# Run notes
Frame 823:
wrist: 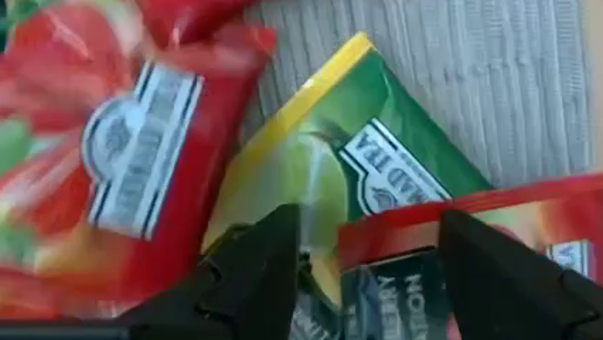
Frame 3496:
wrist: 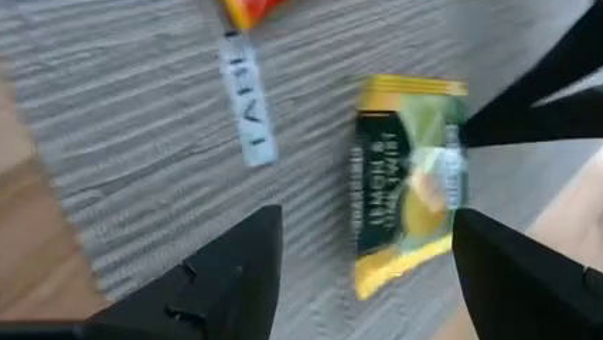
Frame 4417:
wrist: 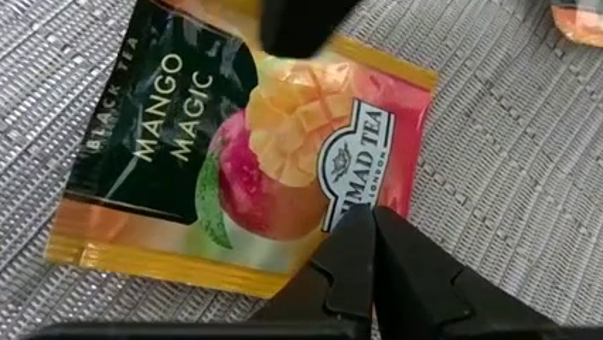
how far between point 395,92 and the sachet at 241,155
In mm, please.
36 millimeters
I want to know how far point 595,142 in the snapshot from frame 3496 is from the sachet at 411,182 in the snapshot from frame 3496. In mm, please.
201 millimeters
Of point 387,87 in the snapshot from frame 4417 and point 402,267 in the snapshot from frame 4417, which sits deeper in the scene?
Point 387,87 in the snapshot from frame 4417
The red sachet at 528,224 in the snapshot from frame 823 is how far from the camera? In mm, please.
108 millimeters
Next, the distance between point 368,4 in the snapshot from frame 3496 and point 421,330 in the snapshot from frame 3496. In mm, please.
127 millimeters
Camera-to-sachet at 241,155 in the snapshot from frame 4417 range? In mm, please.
87 millimeters
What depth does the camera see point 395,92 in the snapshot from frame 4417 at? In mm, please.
98 millimeters
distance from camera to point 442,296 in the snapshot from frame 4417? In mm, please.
65 millimeters
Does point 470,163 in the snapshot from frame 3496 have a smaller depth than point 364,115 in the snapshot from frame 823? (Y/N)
N
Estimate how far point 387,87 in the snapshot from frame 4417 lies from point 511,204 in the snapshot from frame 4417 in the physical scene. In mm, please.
51 millimeters
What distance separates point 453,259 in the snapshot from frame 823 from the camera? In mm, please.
93 millimeters
